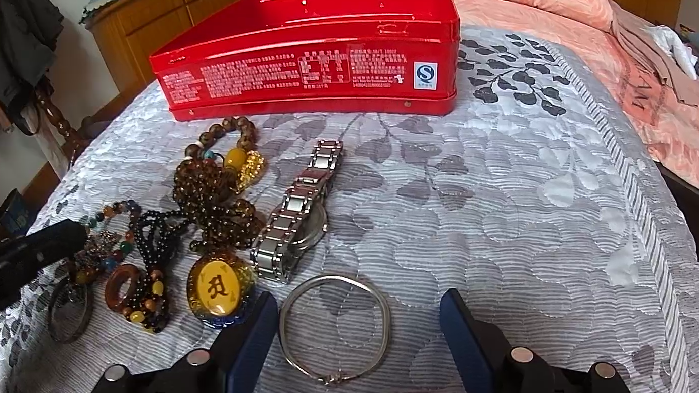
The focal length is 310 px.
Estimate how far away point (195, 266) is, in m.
0.131
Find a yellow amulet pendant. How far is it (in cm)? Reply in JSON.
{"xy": [218, 288], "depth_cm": 12.5}
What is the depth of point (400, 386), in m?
0.100
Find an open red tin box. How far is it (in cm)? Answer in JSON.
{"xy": [308, 59], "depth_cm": 18.0}
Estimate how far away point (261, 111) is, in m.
0.219
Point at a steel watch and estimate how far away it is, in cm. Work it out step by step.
Location: (298, 210)
Endpoints: (282, 198), (327, 226)
Span in the image = sqrt((327 - 282)^2 + (226 - 198)^2) = 53 px
True span: about 2.6 cm
Depth = focal length * true span / span in the image = 310 * 2.6 / 53 = 15.2 cm
